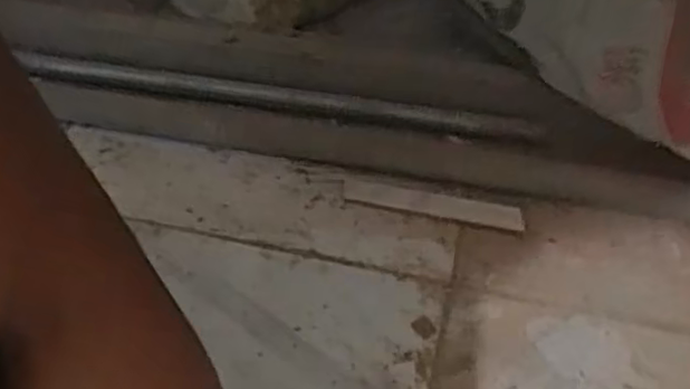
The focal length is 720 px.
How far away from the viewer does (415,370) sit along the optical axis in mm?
549

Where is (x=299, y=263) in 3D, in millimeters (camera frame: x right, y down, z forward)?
(-38, 58, 609)

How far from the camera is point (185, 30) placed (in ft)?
2.406

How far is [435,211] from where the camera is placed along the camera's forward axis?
2.077 ft

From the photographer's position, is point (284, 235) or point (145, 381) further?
point (284, 235)

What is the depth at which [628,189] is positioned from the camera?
0.617m

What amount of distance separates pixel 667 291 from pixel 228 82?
44.4cm

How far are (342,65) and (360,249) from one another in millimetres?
198

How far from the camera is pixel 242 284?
60.4 cm

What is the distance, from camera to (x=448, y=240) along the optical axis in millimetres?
614

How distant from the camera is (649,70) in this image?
513 millimetres

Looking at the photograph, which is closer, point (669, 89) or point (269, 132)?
point (669, 89)

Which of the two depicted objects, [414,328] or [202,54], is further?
[202,54]

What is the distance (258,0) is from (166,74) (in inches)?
4.71

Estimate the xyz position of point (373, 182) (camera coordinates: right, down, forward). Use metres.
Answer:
(0.026, -0.011, 0.654)

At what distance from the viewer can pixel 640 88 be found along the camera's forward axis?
0.527 metres

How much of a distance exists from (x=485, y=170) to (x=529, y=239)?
76mm

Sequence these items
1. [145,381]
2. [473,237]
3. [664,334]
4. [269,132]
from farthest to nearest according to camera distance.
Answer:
1. [269,132]
2. [473,237]
3. [664,334]
4. [145,381]

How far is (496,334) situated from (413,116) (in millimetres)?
228

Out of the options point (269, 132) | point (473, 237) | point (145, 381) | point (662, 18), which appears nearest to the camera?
point (145, 381)

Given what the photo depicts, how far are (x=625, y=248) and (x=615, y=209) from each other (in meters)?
0.038

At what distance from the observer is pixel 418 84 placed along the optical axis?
2.284 ft

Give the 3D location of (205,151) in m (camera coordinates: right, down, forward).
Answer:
(-0.133, -0.041, 0.689)
